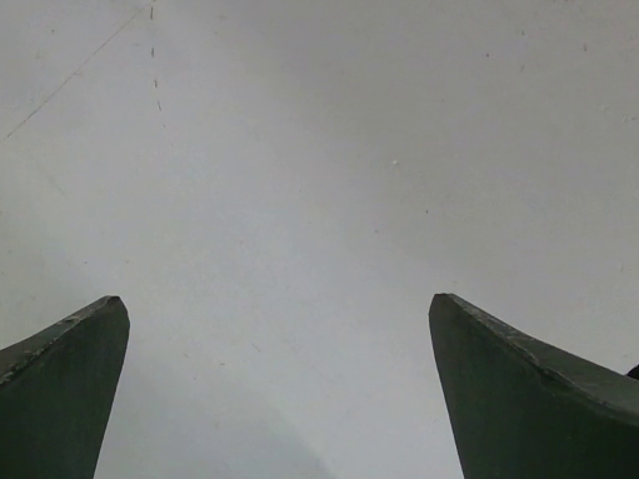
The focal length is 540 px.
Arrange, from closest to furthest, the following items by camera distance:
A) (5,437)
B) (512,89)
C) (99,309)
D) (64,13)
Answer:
(5,437) < (99,309) < (64,13) < (512,89)

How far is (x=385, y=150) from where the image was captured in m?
0.283

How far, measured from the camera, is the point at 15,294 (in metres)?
0.262

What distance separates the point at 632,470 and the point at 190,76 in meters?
0.251

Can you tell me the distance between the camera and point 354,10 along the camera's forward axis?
0.276 metres

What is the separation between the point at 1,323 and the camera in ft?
0.859

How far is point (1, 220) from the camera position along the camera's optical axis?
0.850ft

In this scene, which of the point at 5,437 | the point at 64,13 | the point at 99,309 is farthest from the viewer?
the point at 64,13

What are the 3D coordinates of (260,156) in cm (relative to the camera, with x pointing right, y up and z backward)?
(-3.1, 4.2, -27.4)

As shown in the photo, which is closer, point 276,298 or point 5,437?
point 5,437

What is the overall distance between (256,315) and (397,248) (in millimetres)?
81

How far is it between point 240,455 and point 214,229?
0.121 metres

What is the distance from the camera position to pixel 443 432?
29.6 centimetres

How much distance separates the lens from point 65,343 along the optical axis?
4.17 inches

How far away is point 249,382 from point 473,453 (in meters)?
0.178

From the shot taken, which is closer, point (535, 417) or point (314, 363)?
point (535, 417)

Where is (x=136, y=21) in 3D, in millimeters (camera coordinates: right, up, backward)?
(-92, 109, -262)

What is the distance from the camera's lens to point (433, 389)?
0.294m

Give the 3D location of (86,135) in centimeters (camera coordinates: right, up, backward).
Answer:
(-11.7, 5.2, -26.2)

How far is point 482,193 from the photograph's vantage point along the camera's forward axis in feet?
0.954

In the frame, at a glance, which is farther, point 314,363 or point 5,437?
point 314,363

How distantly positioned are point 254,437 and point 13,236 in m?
0.162

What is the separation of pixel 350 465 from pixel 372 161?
16.3 cm
